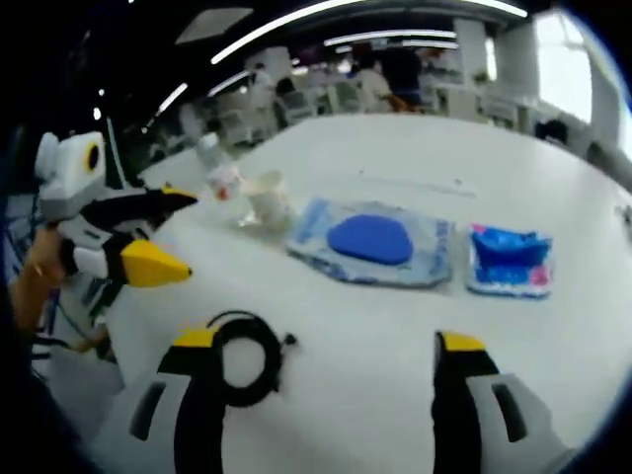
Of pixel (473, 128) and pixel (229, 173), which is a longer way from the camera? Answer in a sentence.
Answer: It would be pixel (473, 128).
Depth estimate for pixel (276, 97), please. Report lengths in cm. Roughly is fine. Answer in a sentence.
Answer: It's about 242 centimeters away.
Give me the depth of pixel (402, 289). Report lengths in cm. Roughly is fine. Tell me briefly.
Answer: Looks like 21 centimeters.
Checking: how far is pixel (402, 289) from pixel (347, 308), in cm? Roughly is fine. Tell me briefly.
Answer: Roughly 6 centimeters.
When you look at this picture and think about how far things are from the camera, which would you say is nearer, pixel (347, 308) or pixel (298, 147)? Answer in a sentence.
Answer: That's pixel (347, 308).
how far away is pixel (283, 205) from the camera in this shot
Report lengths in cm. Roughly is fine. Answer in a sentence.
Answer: It's 30 centimeters away.
